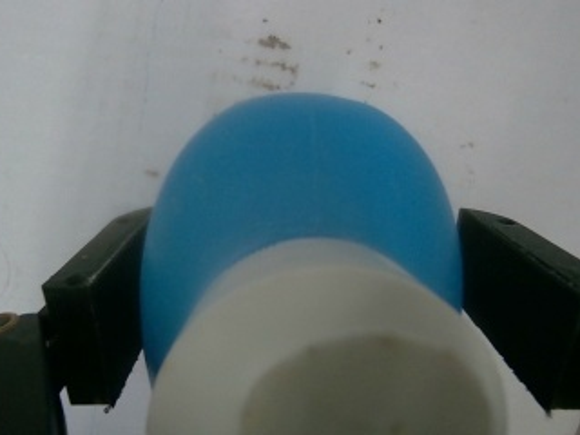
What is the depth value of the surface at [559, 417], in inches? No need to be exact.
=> 10 in.
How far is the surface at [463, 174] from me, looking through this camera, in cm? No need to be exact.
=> 22 cm.
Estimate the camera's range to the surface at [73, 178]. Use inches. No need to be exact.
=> 8 in.
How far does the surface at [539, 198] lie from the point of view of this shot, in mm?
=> 228 mm.
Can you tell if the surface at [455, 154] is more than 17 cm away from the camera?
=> Yes.
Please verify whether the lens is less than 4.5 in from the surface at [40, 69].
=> No.
